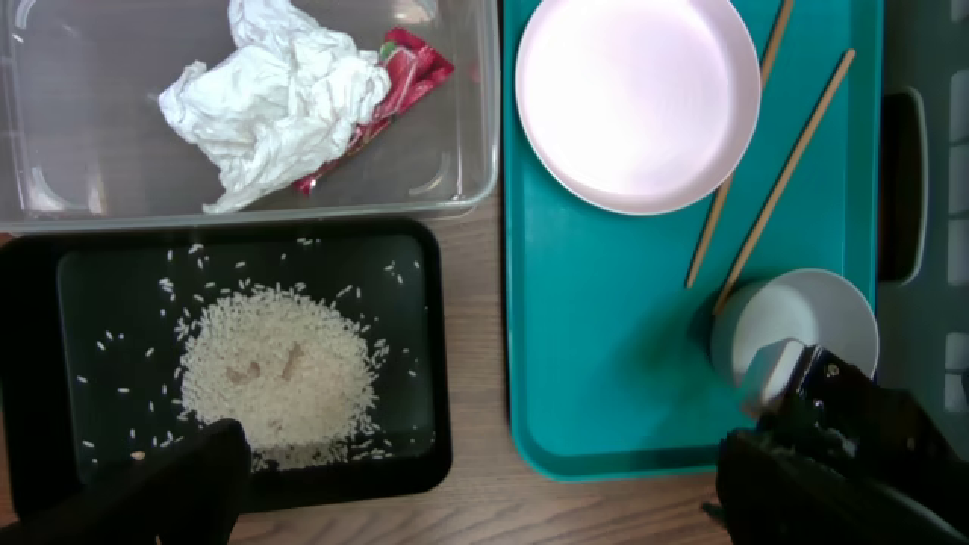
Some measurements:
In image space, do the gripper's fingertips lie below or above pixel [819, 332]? Below.
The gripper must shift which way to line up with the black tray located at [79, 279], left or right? Left.
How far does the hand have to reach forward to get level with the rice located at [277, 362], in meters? About 0.216 m.
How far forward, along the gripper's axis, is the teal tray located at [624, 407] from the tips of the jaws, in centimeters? About 23.2 cm.
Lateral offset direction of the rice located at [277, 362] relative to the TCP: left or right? Left.
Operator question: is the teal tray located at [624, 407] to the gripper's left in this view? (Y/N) N.
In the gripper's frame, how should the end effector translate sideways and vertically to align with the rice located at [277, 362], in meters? Left 0.149 m and down 0.139 m.
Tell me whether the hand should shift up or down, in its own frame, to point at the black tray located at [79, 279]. Down.
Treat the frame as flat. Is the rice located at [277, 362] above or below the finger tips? Above.
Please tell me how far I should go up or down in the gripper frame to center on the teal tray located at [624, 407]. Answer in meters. Down 0.194 m.
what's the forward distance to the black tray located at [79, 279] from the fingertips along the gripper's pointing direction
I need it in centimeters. About 22.4 cm.
